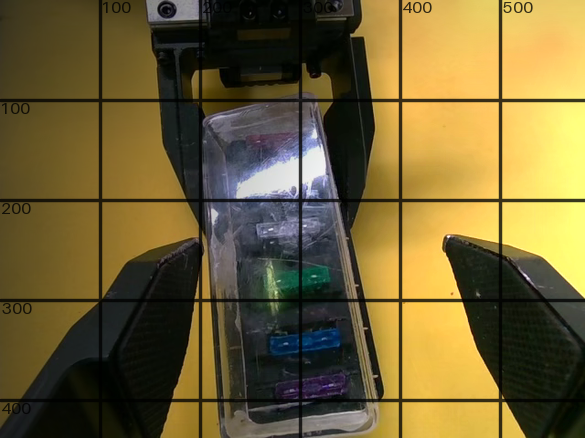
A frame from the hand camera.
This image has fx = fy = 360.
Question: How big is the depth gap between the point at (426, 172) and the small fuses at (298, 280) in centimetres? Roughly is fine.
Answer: roughly 5 cm

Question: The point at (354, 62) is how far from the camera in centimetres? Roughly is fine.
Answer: roughly 13 cm

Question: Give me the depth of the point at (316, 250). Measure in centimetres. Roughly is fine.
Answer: roughly 11 cm

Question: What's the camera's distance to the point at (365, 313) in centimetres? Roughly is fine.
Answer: roughly 12 cm

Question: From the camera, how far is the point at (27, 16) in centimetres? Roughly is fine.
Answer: roughly 17 cm

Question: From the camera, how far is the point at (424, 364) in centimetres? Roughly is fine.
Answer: roughly 11 cm

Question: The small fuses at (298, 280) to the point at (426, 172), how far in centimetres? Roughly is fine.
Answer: roughly 8 cm

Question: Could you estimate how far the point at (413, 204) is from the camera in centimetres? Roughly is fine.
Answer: roughly 15 cm

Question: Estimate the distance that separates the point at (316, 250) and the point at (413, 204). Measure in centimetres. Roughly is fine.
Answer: roughly 6 cm

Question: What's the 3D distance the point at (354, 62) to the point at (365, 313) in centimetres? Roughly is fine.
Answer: roughly 9 cm

